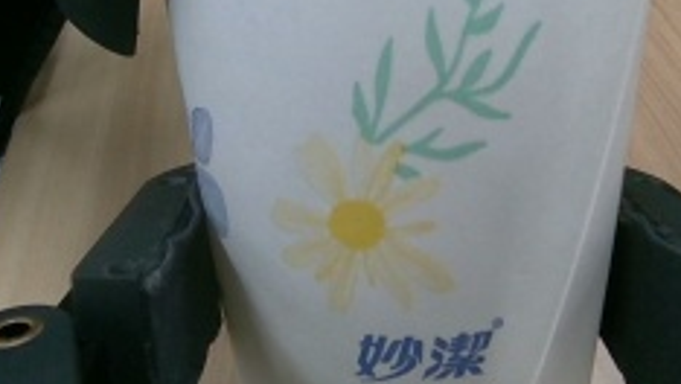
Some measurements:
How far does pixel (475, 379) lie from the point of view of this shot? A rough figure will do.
8 centimeters.
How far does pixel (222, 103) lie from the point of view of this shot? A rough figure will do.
7 centimeters.
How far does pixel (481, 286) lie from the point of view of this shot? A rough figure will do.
7 centimeters.
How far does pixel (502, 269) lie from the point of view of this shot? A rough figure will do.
7 centimeters.
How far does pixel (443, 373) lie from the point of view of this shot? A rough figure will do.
8 centimeters.
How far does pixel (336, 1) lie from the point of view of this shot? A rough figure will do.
6 centimeters.
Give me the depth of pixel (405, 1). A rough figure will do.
6 centimeters.
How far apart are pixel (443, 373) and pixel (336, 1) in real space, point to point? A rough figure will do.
5 centimeters.
